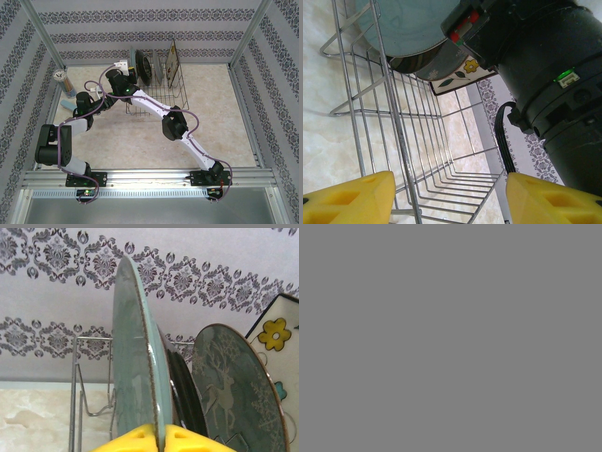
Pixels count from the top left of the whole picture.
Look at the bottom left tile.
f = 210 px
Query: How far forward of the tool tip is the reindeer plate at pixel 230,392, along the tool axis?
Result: About 15.7cm, forward only.
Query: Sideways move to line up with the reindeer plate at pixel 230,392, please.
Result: For the reindeer plate at pixel 230,392: 9.8cm to the right.
